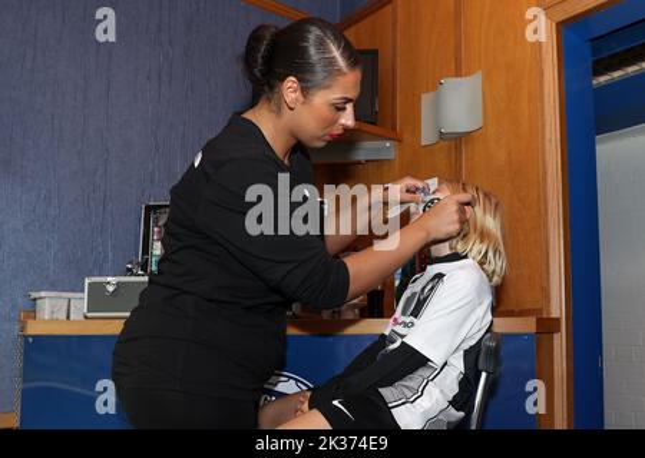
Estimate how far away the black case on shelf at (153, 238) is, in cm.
265.6
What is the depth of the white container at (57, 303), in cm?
228.9
